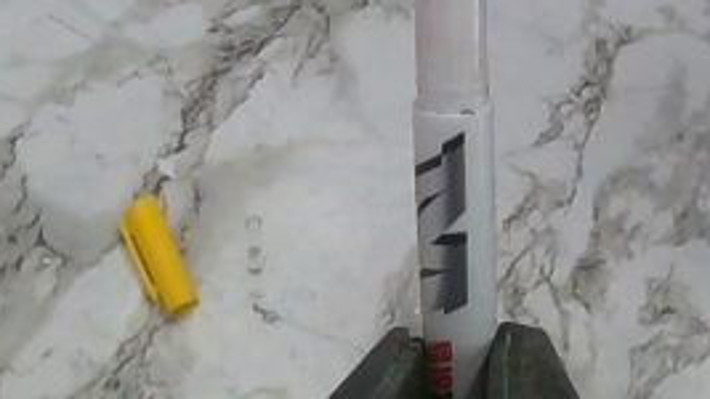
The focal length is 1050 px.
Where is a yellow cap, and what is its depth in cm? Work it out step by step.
Pixel: (147, 235)
Opposite edges: (134, 203), (180, 314)
Span in pixels = sqrt((180 - 134)**2 + (314 - 203)**2) = 120 px
Actual span ~ 4.2 cm
Distance = focal length * actual span / span in pixels = 1050 * 4.2 / 120 = 36.8 cm
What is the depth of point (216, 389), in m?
0.350
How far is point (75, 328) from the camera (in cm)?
33.9
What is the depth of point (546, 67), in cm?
48.6
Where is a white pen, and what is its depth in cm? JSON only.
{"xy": [450, 115], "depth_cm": 12.5}
